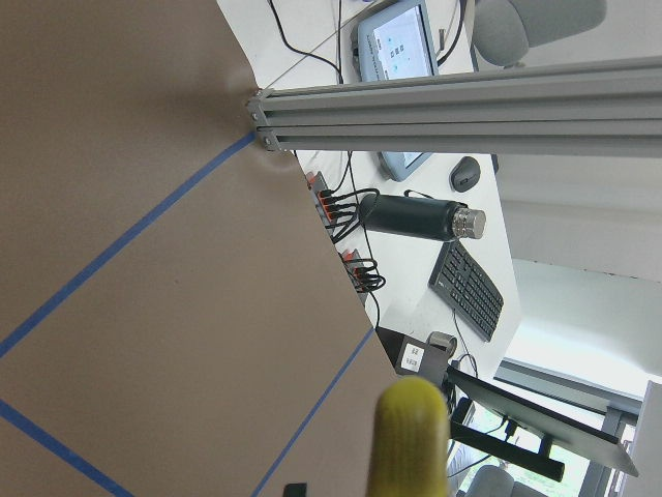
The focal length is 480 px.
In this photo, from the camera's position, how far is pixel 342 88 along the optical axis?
470mm

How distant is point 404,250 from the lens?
104.3 centimetres

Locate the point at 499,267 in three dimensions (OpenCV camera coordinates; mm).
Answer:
(517, 53, 1479)

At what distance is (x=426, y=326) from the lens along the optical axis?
116.8cm

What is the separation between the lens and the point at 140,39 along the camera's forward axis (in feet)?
1.471

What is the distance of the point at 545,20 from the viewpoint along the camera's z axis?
1.598 metres

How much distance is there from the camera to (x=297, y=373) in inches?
27.02

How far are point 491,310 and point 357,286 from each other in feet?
2.482

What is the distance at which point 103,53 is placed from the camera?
1.399 feet

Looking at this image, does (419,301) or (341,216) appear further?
(419,301)

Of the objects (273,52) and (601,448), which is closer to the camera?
(273,52)

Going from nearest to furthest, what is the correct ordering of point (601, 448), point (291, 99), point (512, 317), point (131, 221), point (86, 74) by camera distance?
point (86, 74), point (131, 221), point (291, 99), point (601, 448), point (512, 317)

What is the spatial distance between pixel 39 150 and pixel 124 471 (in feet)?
1.098

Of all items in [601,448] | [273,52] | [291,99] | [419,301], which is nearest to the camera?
[291,99]

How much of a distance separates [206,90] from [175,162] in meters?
0.084

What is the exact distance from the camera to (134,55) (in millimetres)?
448

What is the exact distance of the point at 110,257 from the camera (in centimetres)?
45.9

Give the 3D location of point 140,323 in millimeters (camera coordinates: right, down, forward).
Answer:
(-196, 75, 493)

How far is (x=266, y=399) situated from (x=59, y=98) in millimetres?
433

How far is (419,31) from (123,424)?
32.51 inches

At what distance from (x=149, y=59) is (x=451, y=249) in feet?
2.882

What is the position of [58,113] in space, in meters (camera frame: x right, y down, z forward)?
(-0.232, -0.117, 0.407)

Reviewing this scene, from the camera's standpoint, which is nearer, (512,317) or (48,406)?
(48,406)
